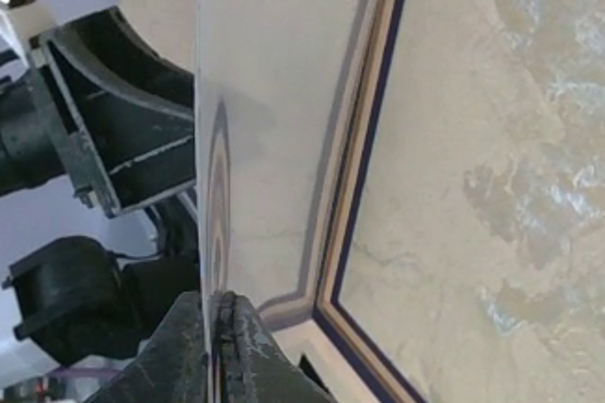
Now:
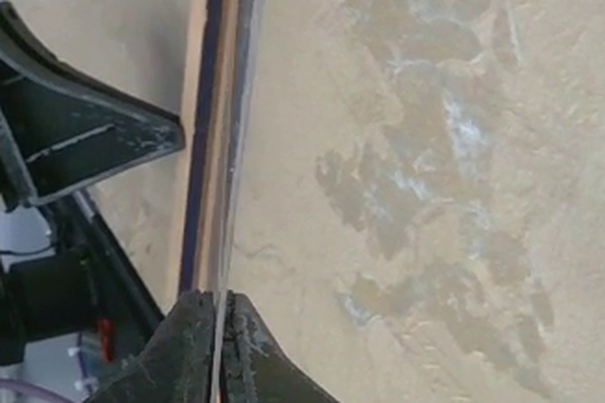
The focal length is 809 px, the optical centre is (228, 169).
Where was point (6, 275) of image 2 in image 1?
[122, 274]
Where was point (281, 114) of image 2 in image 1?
[428, 129]
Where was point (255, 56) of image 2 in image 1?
[402, 75]
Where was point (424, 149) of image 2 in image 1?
[584, 166]
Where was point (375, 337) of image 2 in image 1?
[520, 342]
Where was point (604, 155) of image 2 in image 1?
out of view
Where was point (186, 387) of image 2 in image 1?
on the gripper
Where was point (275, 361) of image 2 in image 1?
on the gripper
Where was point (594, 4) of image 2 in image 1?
out of view
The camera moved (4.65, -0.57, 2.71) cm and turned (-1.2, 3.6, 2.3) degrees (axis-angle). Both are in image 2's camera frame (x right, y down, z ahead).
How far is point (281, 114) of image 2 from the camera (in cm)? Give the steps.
Match in image 1: (428, 129)
Lens distortion: small
With the camera's turn undone = (428, 129) rotated by (1.2, -3.6, -2.3) degrees = (373, 106)
Disparity in x = 373 − 281 = 92 px
Pixels from centre = 373 − 228 = 145 px
Depth = (focal length × move right − pixels from centre × move ahead) / disparity = (809 × 4.65 − 145 × 2.71) / 92 = (3761.85 − 392.95) / 92 = 3368.9 / 92 = 36.6 cm
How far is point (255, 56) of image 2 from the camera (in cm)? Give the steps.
Match in image 1: (402, 75)
Lens distortion: small
With the camera's turn undone = (402, 75) rotated by (1.2, -3.6, -2.3) degrees = (346, 53)
Disparity in x = 346 − 255 = 91 px
Pixels from centre = 346 − 228 = 118 px
Depth = (focal length × move right − pixels from centre × move ahead) / disparity = (809 × 4.65 − 118 × 2.71) / 91 = (3761.85 − 319.78) / 91 = 3442.07 / 91 = 37.8 cm
